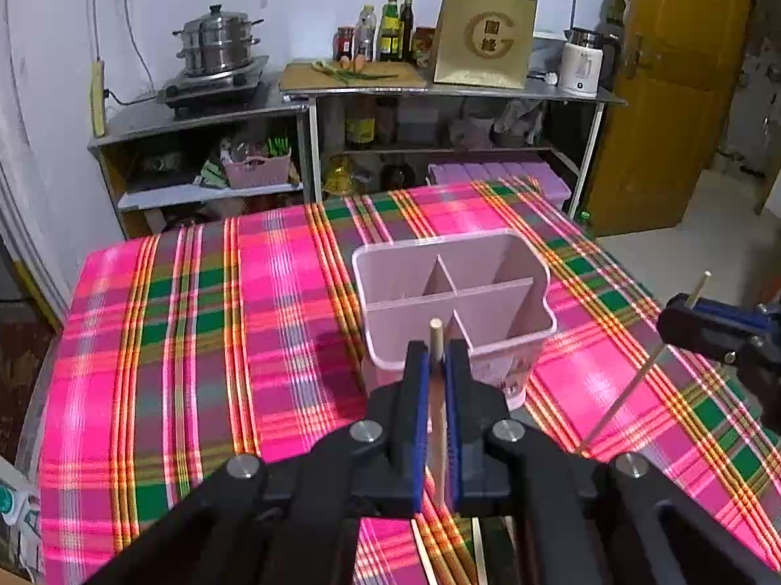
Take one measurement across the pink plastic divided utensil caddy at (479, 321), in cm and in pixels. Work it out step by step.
Actual size ≈ 15.2 cm
Edges: (364, 331), (553, 315)
Size in pixels = √((553 - 364)² + (331 - 315)²) = 190 px
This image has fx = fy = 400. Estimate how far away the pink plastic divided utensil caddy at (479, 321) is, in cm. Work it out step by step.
Depth = focal length × actual size / size in pixels = 400 × 15.2 / 190 = 32.0 cm
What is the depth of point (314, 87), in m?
1.031
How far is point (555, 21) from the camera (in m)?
1.499
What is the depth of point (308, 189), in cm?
124.1
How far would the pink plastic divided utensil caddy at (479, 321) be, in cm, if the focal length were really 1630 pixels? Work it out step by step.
Depth = focal length × actual size / size in pixels = 1630 × 15.2 / 190 = 130.4 cm
